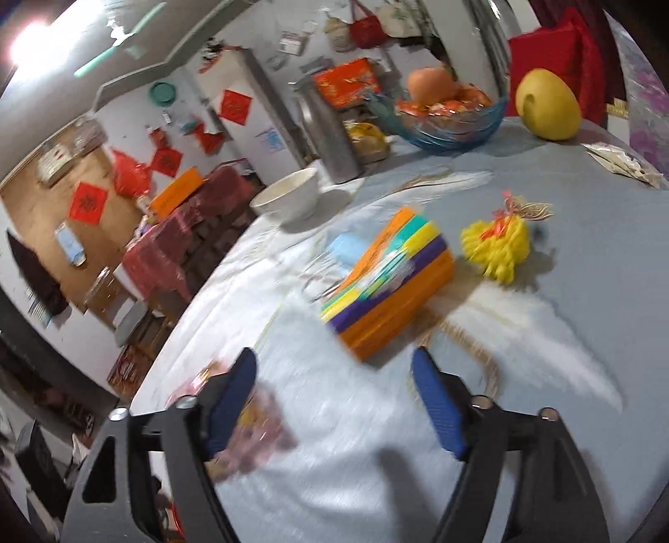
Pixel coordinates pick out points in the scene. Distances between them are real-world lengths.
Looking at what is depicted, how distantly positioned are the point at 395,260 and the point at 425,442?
0.108 m

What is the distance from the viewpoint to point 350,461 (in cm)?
11.7

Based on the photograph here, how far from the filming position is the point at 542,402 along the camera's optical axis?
92 mm

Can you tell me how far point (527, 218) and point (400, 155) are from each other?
0.279 meters

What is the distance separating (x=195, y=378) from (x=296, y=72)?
246.6 cm

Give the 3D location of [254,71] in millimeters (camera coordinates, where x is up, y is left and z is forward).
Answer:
(1891, 746, 1599)

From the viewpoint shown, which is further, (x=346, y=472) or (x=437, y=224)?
(x=437, y=224)

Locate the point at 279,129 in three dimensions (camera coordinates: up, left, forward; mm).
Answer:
(1368, 513, 1928)

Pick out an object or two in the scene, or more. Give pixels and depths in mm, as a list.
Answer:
- blue face mask (347, 251): 205 mm
- striped orange box (393, 284): 155 mm
- pink bag (255, 430): 154 mm

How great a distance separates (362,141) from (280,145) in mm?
1989

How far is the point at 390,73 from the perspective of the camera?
4.950 ft

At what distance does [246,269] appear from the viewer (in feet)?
1.065

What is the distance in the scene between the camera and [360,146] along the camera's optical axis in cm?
40.9

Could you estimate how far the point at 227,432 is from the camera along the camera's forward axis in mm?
69

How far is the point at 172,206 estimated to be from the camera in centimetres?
124.1

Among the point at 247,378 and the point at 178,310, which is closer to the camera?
the point at 247,378

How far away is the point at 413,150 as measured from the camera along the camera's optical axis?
0.393 metres

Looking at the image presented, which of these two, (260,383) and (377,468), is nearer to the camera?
(377,468)
